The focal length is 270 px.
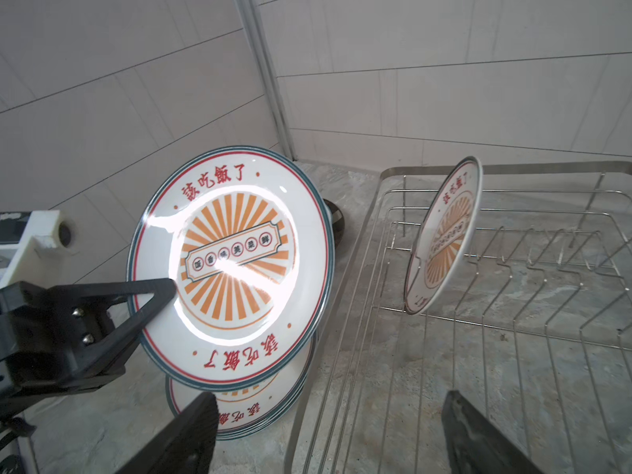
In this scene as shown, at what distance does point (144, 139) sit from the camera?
1.834 feet

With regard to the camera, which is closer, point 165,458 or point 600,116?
point 165,458

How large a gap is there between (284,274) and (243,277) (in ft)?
0.120

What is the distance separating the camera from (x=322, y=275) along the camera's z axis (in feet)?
0.605

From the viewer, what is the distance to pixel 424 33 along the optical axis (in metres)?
0.468

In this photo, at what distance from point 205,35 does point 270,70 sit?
16.1cm

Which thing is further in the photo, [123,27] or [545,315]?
[123,27]

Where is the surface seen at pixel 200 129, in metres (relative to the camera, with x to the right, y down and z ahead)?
(-0.266, -0.230, 0.638)

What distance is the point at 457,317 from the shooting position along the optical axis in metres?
0.338

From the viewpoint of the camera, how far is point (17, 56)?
1.384 ft

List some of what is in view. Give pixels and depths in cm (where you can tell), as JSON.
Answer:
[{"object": "silver wire dish rack", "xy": [572, 166]}, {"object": "orange-sunburst plate", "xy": [236, 263], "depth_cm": 22.0}]

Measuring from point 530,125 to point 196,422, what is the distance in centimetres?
57.8

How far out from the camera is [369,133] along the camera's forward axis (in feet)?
2.096

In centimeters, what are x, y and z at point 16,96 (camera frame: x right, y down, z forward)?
(-44.9, -19.8, 42.6)

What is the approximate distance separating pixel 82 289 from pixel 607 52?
63.4 cm

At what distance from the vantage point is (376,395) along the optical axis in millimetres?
292

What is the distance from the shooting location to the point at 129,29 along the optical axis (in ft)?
1.675

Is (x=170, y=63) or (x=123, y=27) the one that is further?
(x=170, y=63)
